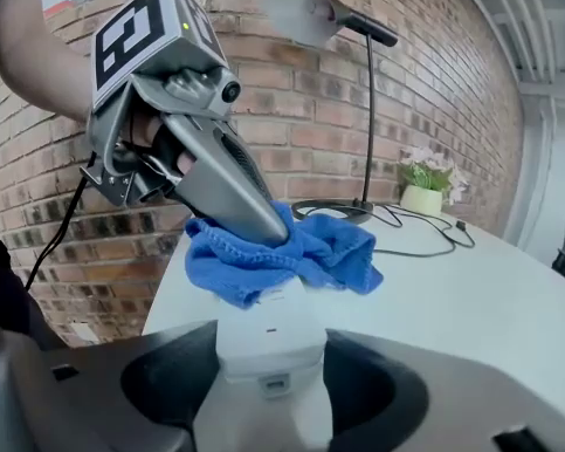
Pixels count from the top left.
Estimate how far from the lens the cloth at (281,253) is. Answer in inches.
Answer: 4.6
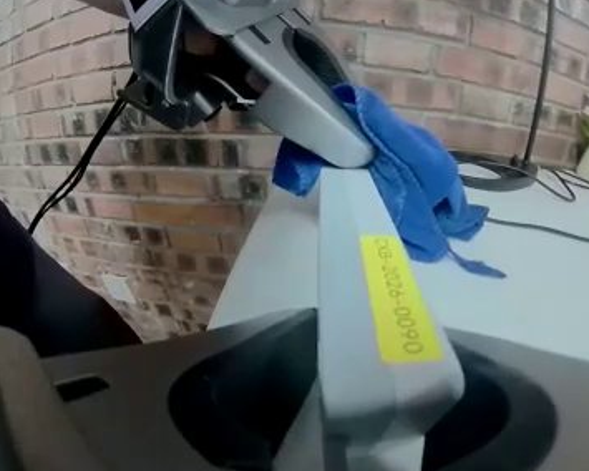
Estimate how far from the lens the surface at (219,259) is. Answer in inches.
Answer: 21.8
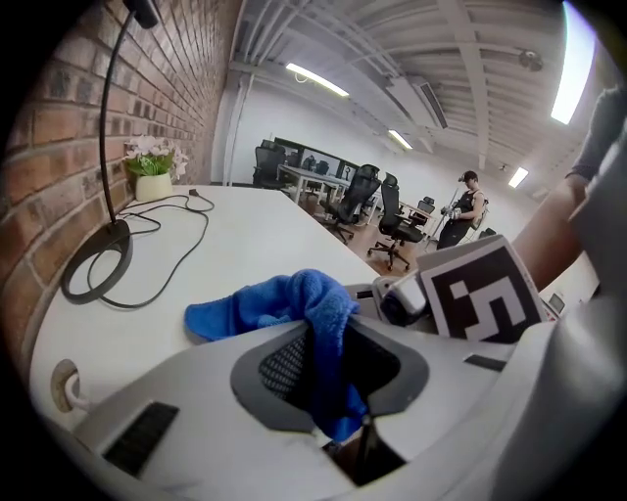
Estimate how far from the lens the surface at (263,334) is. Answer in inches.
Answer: 2.8
